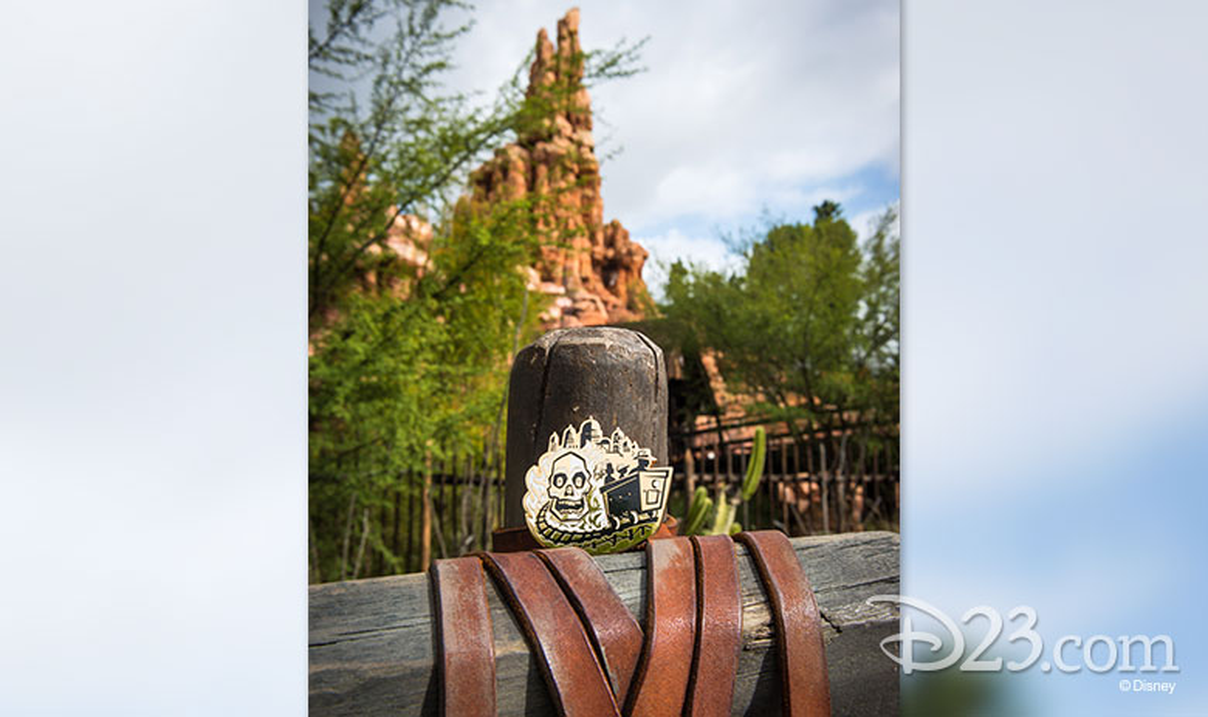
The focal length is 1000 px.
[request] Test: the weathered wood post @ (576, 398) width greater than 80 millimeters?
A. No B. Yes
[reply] A
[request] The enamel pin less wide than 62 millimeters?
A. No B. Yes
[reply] B
